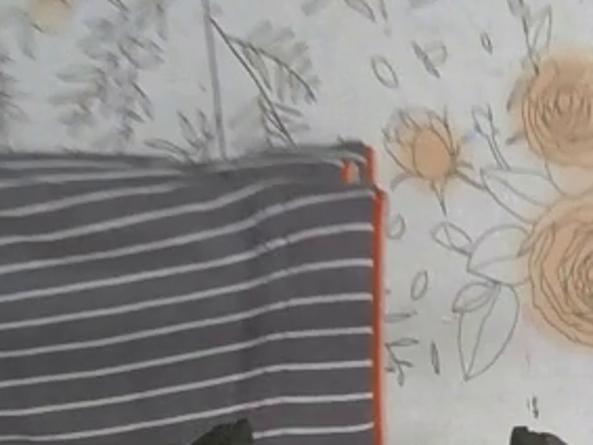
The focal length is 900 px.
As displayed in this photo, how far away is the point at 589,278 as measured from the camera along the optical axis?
22.7 centimetres

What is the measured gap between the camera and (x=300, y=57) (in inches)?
9.29

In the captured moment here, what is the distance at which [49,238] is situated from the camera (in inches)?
9.07

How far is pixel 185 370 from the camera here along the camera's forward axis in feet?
0.739

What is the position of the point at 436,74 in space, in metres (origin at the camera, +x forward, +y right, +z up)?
(0.235, 0.036, 0.037)

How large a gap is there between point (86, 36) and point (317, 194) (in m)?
0.069

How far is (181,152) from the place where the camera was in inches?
9.18

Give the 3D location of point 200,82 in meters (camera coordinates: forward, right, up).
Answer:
(0.235, -0.023, 0.034)

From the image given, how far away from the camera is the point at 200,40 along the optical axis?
23.7cm

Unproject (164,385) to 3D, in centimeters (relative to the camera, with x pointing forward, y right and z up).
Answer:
(22.5, -3.2, -4.1)

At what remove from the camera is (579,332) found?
22.5 centimetres

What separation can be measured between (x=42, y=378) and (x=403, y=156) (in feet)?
0.346

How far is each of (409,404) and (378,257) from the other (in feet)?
0.124

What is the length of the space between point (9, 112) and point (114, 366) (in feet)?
0.222

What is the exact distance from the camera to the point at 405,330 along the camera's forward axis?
0.741ft

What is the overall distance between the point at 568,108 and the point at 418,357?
75 mm

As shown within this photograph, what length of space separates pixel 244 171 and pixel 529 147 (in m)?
0.073

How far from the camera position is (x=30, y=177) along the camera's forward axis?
0.233m
